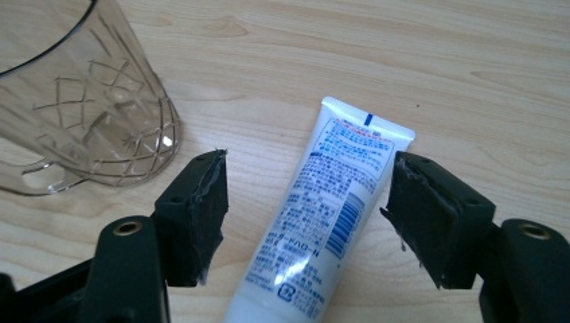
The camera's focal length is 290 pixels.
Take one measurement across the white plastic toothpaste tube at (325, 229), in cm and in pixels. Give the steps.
Real span ~ 3.9 cm
Opposite edges: (279, 208), (354, 242)
Span in pixels = sqrt((354 - 279)**2 + (242 - 208)**2) = 82 px
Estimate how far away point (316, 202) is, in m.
0.14
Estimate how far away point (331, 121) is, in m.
0.18
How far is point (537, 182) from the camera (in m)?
0.17
